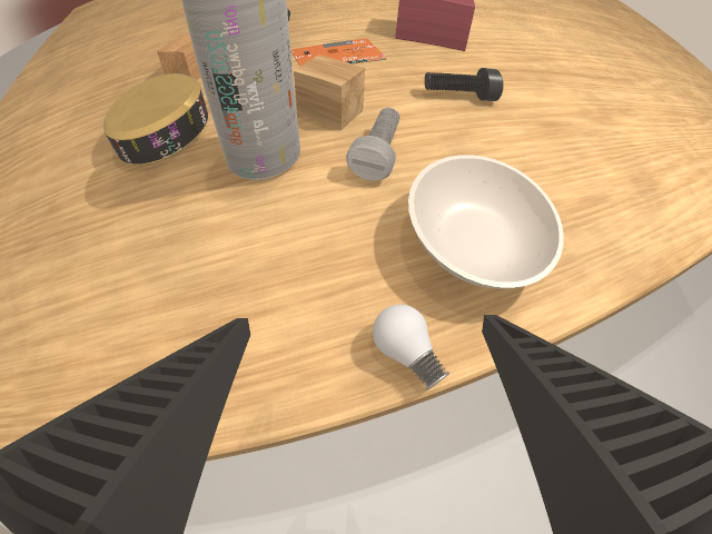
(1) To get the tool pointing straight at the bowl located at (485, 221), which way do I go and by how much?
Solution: I'd say 7.5 cm right and 0.3 cm up.
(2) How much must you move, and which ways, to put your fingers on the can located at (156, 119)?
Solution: Roughly 14.7 cm left, 7.4 cm up and 14.5 cm forward.
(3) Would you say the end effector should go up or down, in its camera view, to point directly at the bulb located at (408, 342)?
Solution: Down, as the camera sees it.
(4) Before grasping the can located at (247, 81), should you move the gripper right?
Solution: no
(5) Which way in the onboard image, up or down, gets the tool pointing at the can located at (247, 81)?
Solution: Up.
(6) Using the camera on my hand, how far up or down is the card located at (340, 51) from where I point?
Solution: Go 14.2 cm up.
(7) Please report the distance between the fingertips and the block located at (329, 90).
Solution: The gap is 19.3 cm.
